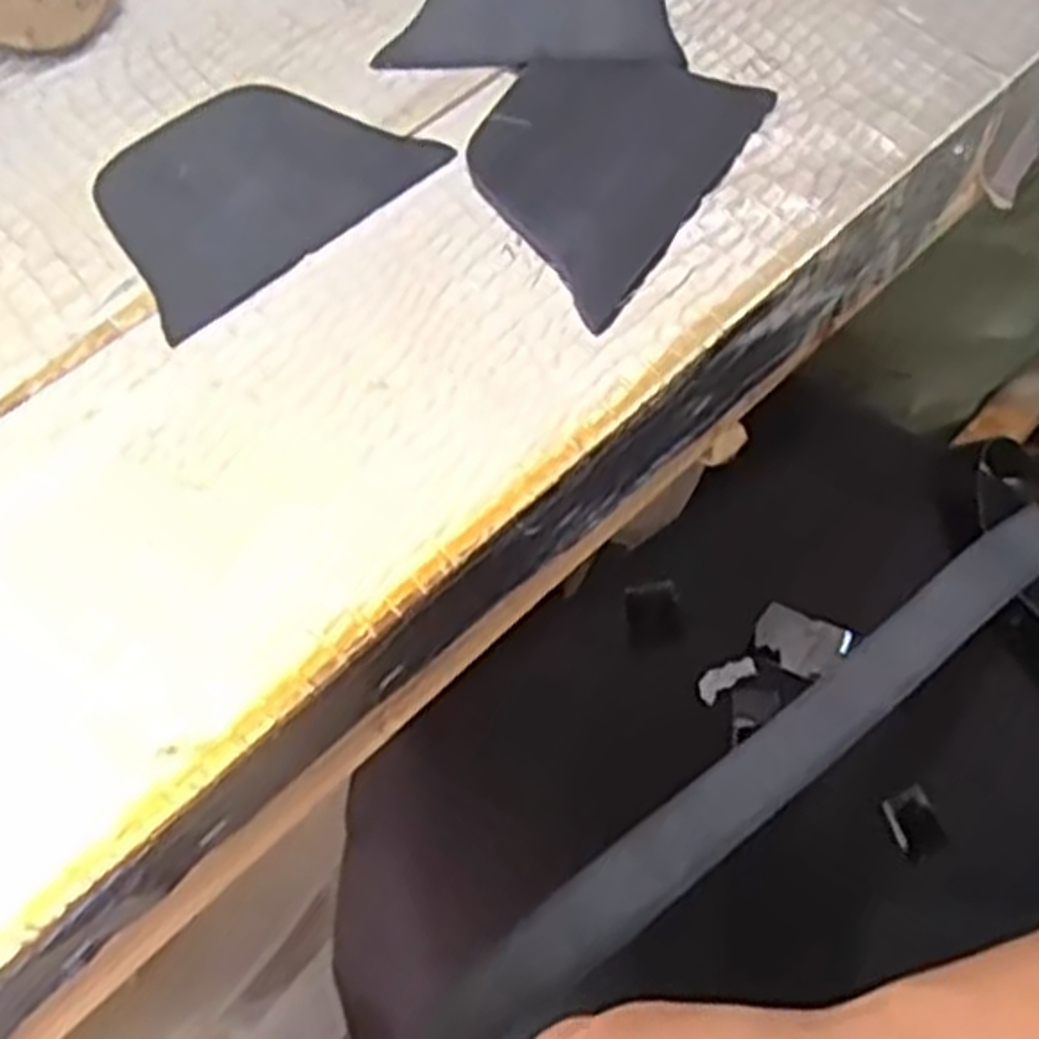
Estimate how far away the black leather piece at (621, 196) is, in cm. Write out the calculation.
Opposite edges: (767, 89), (587, 328)
Real span ~ 11.0 cm
Apparent span = sqrt((767 - 587)**2 + (328 - 89)**2) = 299 px
Focal length ~ 1190 px
Distance from the camera = focal length * real span / apparent span = 1190 * 11.0 / 299 = 43.8 cm
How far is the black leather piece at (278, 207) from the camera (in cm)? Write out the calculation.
Opposite edges: (167, 343), (455, 150)
Real span ~ 12.7 cm
Apparent span = sqrt((455 - 167)**2 + (343 - 150)**2) = 347 px
Distance from the camera = focal length * real span / apparent span = 1190 * 12.7 / 347 = 43.6 cm
